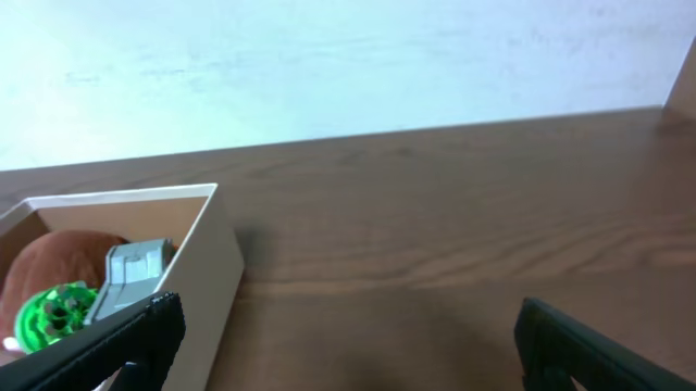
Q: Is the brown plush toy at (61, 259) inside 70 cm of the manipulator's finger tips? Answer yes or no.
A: yes
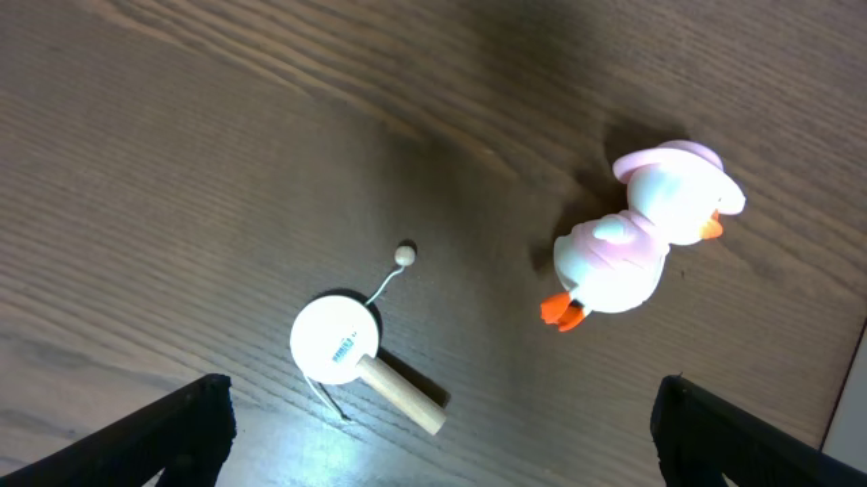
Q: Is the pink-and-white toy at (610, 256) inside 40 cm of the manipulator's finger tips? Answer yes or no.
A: yes
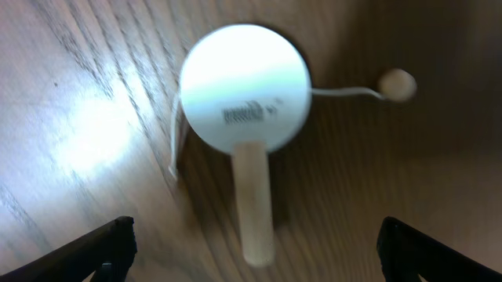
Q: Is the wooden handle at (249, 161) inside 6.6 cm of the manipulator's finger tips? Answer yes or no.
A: yes
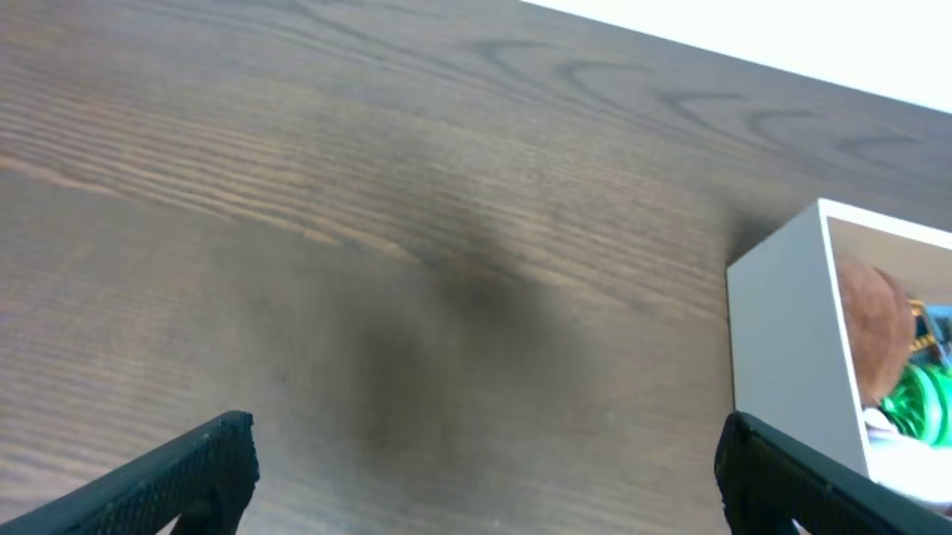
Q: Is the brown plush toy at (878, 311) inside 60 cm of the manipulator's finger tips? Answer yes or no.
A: yes
